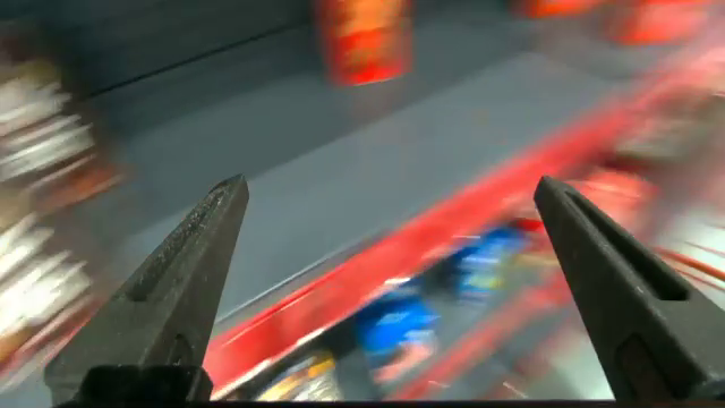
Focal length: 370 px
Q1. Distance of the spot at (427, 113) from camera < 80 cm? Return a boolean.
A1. True

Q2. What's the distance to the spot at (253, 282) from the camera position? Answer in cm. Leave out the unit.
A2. 27.0

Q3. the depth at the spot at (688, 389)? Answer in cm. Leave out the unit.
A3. 6.5

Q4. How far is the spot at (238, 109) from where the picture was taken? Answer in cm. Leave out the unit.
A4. 42.2

